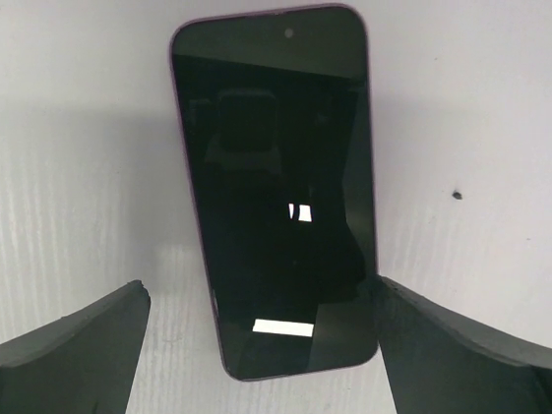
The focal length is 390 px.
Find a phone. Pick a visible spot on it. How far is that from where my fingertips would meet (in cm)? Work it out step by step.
Where the fingertips would meet: at (258, 286), depth ~ 14.9 cm
Phone: at (273, 88), depth ~ 13.8 cm
Forward = object depth - fingertip depth = 13.8 - 14.9 = -1.1 cm
Right of the fingertips ~ 0.5 cm
Down from the fingertips ~ -7.3 cm
Straight-line distance = sqrt(forward**2 + right**2 + down**2) = sqrt((-1.1)**2 + 0.5**2 + (-7.3)**2) = 7.4 cm
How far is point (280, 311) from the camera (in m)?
0.166
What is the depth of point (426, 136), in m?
0.156
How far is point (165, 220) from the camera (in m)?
0.157
